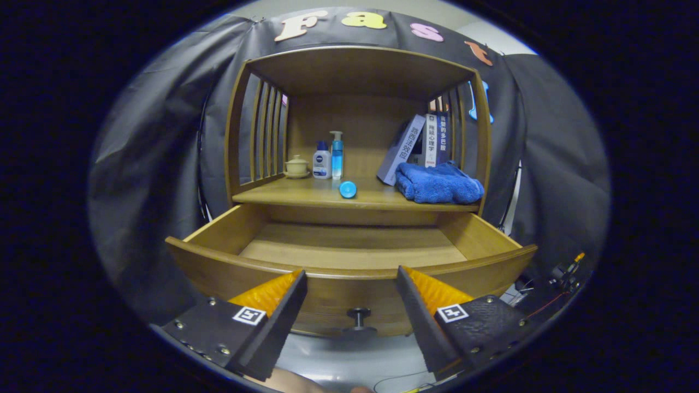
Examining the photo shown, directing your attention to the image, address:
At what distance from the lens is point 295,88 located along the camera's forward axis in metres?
0.470

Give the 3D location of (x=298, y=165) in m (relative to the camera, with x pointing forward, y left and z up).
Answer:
(0.553, 0.181, 0.143)

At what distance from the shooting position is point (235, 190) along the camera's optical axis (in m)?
0.328

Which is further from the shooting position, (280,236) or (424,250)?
(280,236)

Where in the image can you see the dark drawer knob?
(358,315)

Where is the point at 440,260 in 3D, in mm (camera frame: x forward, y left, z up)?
(322, -177, -133)

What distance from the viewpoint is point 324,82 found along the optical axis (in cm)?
44.2

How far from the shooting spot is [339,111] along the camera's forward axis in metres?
0.589

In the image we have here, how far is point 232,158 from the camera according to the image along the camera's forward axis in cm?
30.8

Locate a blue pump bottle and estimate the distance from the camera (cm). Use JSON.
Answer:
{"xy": [337, 155], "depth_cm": 57.1}

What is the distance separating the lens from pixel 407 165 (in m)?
0.419

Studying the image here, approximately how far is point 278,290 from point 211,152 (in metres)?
0.757

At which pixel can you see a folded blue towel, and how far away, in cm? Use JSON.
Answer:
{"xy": [438, 184], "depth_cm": 30.9}

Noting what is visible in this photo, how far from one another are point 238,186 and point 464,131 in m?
0.568

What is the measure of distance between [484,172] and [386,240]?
28.5 centimetres

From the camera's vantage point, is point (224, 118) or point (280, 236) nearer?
point (280, 236)

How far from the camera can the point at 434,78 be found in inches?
13.49

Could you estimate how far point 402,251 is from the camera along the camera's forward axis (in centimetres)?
36.1

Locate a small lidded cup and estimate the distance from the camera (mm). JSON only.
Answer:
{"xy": [296, 166], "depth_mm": 550}

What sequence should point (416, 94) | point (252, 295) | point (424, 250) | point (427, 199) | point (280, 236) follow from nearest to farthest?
1. point (252, 295)
2. point (427, 199)
3. point (424, 250)
4. point (280, 236)
5. point (416, 94)

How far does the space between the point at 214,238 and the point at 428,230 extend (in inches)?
19.27
